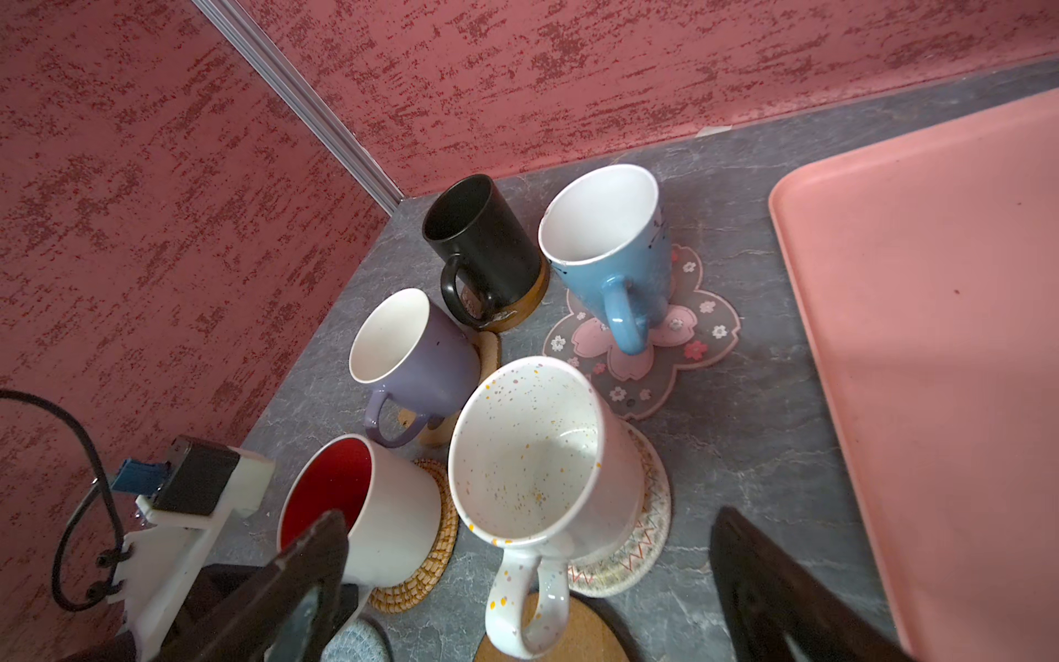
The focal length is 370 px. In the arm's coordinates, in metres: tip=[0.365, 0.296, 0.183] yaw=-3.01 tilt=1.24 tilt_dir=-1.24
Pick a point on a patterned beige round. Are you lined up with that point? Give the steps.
Patterned beige round: at (642, 516)
Where the gripper would land if lowered vertically: (673, 604)
Error right in the image ≈ -0.006 m
Error up in the image ≈ 0.041 m
Image right, in the arm's axes = (cos(yaw), sin(yaw)) = (cos(-3.01), sin(-3.01)) = (-0.991, -0.131)
Image up, in the arm's axes = (-sin(yaw), cos(yaw)) = (0.131, -0.991)
Move = error right × image right + error up × image up = -0.006 × (-0.991, -0.131) + 0.041 × (0.131, -0.991) = (0.011, -0.040) m
New position = tip + move = (0.365, 0.296) + (0.011, -0.040) = (0.376, 0.256) m
Distance to move = √(0.011² + (-0.040)²) = 0.041 m
Lined up (within 0.02 m)? 0.041 ≥ 0.02, so no
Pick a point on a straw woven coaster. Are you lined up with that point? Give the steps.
Straw woven coaster: at (440, 544)
Where the gripper would land if lowered vertically: (673, 604)
Error right in the image ≈ -0.161 m
Error up in the image ≈ 0.043 m
Image right, in the arm's axes = (cos(yaw), sin(yaw)) = (cos(-3.01), sin(-3.01)) = (-0.991, -0.131)
Image up, in the arm's axes = (-sin(yaw), cos(yaw)) = (0.131, -0.991)
Move = error right × image right + error up × image up = -0.161 × (-0.991, -0.131) + 0.043 × (0.131, -0.991) = (0.165, -0.022) m
New position = tip + move = (0.365, 0.296) + (0.165, -0.022) = (0.530, 0.274) m
Distance to move = √(0.165² + (-0.022)²) = 0.166 m
Lined up (within 0.02 m)? 0.166 ≥ 0.02, so no
